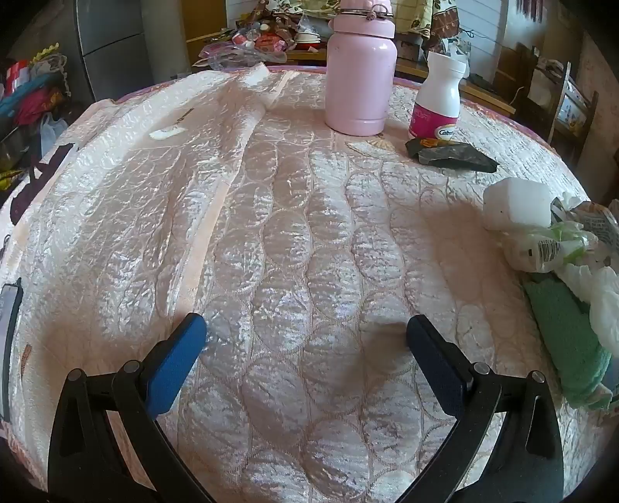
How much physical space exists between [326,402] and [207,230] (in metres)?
0.118

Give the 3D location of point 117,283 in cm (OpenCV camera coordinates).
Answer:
(-12.1, 2.0, 11.7)

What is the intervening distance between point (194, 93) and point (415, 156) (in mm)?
401

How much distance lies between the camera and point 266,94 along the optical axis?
0.283 m

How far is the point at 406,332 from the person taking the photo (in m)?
0.104

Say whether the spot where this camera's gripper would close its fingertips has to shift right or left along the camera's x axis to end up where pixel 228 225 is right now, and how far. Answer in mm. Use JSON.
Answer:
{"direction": "left", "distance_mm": 49}

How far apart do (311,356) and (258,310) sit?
3.4 centimetres

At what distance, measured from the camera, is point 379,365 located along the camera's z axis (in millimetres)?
96

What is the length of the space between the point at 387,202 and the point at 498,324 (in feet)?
0.364

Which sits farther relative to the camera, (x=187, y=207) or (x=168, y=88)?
(x=168, y=88)

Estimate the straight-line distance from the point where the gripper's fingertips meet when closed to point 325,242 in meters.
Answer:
0.042

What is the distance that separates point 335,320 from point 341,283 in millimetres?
21

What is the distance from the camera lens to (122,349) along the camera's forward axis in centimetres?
9.3

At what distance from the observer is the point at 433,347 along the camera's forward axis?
0.256 ft

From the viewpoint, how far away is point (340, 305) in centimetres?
11.4

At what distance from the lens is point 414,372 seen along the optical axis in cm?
9.3

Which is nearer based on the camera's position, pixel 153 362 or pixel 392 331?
pixel 153 362

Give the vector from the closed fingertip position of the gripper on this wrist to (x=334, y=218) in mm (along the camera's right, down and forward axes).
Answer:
(18, -56, 17)

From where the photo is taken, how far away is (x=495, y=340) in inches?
3.83

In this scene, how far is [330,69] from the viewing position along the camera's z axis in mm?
175

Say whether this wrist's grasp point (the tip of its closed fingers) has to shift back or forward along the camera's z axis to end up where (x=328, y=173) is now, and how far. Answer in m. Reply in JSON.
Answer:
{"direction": "forward", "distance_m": 0.042}

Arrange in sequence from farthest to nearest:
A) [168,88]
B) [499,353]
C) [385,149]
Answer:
1. [168,88]
2. [385,149]
3. [499,353]

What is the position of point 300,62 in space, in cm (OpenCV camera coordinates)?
(-3.1, -96.4, 92.9)

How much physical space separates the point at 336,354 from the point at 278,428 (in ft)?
0.141

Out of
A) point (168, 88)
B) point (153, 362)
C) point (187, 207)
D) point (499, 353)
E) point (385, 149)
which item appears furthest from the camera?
point (168, 88)

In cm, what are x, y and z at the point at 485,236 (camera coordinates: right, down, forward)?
(13.4, -1.2, 14.1)

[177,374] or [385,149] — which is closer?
[177,374]
